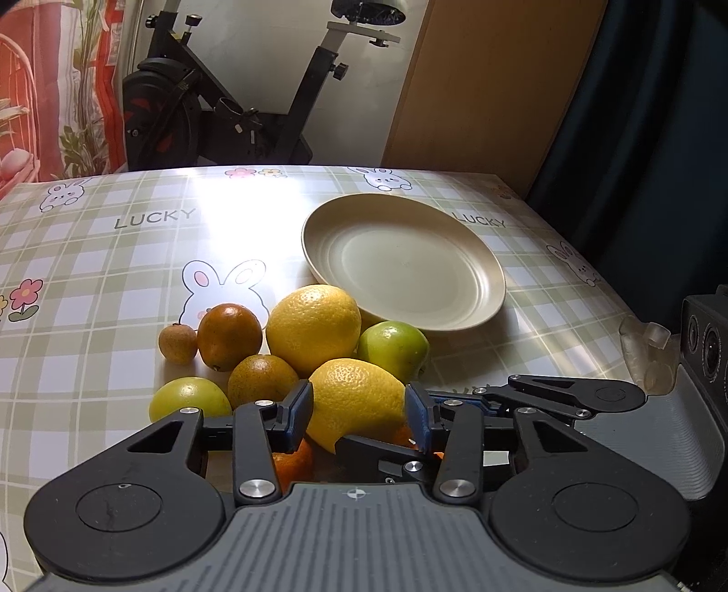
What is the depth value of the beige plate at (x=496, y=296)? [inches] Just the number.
11.2

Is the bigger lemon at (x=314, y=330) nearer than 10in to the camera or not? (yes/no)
yes

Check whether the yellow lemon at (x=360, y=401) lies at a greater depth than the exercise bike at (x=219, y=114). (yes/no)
no

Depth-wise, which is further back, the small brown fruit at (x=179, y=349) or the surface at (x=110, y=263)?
surface at (x=110, y=263)

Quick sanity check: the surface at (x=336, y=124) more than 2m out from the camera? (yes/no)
no

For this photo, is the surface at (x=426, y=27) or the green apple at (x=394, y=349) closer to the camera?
green apple at (x=394, y=349)

